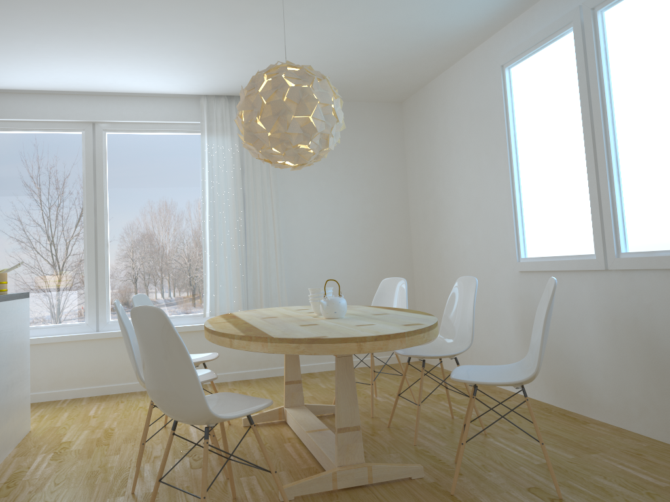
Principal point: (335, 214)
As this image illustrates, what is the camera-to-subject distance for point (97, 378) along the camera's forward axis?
508 cm

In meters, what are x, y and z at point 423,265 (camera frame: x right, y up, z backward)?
(0.88, -0.51, -5.79)

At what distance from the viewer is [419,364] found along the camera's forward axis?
18.8ft

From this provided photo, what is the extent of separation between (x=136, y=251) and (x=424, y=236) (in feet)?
9.03

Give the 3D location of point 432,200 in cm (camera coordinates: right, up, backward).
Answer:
(93, 13, -554)

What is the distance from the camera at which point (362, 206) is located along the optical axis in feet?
19.4

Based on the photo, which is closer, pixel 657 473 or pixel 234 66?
pixel 657 473

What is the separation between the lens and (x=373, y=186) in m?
5.98

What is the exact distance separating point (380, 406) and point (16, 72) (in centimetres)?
386

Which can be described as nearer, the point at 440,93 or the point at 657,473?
the point at 657,473

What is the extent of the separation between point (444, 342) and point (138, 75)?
330 cm

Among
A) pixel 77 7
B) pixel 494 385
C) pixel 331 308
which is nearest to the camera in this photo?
pixel 494 385

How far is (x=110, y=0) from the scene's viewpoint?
11.6 ft

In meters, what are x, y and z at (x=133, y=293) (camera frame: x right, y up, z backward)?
(-1.85, -0.72, -5.33)

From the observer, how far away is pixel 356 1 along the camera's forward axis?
374 cm

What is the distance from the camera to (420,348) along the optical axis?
12.0 ft

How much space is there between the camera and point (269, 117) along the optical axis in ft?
10.3

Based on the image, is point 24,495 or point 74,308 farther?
point 74,308

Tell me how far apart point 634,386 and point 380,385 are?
211cm

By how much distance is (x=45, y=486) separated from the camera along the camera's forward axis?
2.87 m

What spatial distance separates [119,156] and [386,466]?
3943 mm

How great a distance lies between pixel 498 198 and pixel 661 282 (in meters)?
1.57

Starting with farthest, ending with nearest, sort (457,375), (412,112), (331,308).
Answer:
(412,112)
(331,308)
(457,375)
